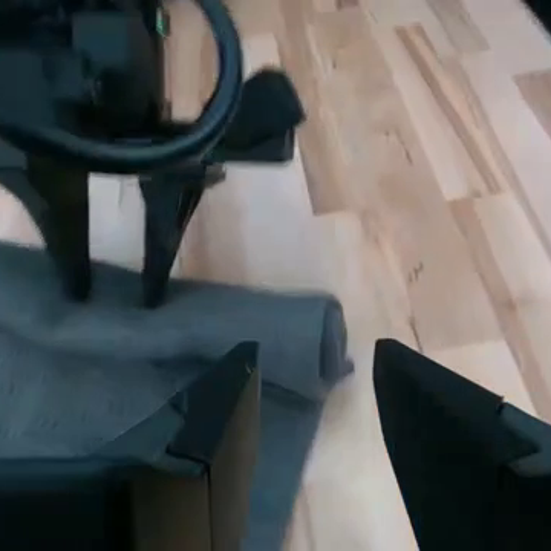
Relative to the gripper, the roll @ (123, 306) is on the left.
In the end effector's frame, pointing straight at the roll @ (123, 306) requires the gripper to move down.
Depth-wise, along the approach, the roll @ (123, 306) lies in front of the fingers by 0.136 meters.
